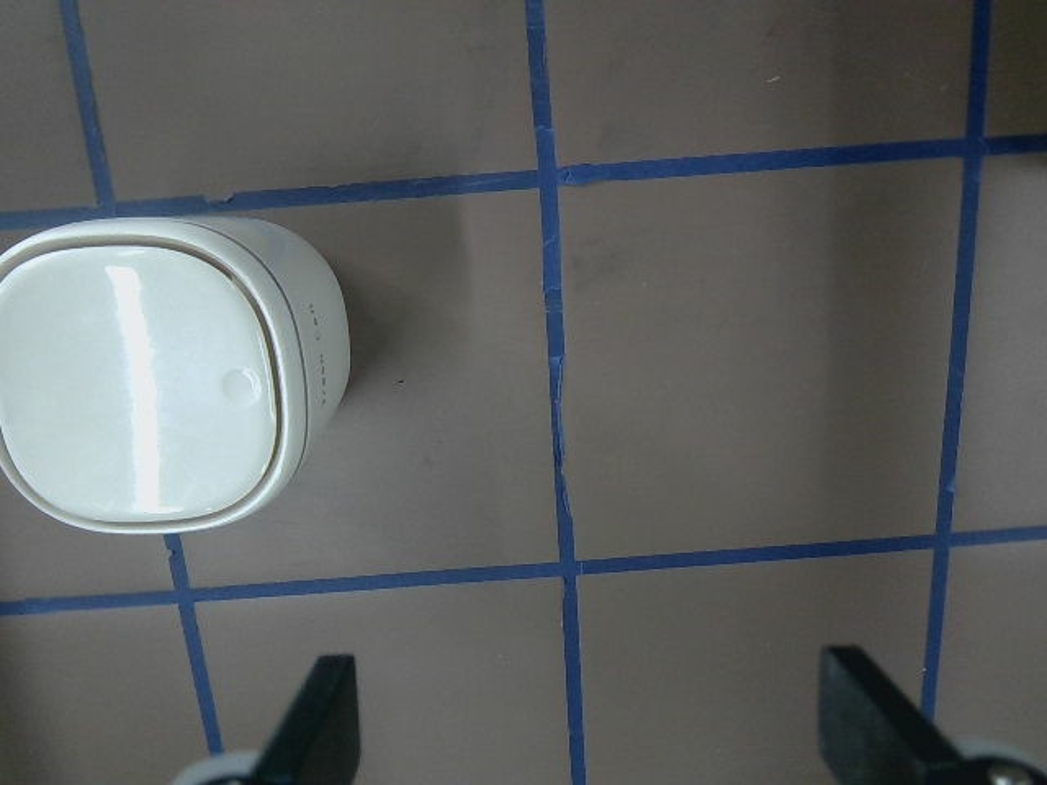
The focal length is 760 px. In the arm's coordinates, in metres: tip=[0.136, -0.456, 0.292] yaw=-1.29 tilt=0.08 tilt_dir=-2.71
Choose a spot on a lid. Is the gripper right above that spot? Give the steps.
Lid: pixel (139, 399)
Spot straight below the gripper: (541, 396)
Gap right in the picture ≈ -0.162 m
Gap up in the picture ≈ 0.031 m
Picture right, in the arm's axes = (cos(yaw), sin(yaw)) = (cos(-1.29), sin(-1.29)) = (0.277, -0.961)
Picture up, in the arm's axes = (-sin(yaw), cos(yaw)) = (0.961, 0.277)
Move = gap right · picture right + gap up · picture up = -0.162 · (0.277, -0.961) + 0.031 · (0.961, 0.277) = (-0.015, 0.164) m
Goal = tip + move = (0.136, -0.456) + (-0.015, 0.164) = (0.121, -0.292) m
Length of the move = √((-0.015)² + 0.164²) = 0.165 m
Lined up (within 0.02 m)? 0.165 ≥ 0.02, so no
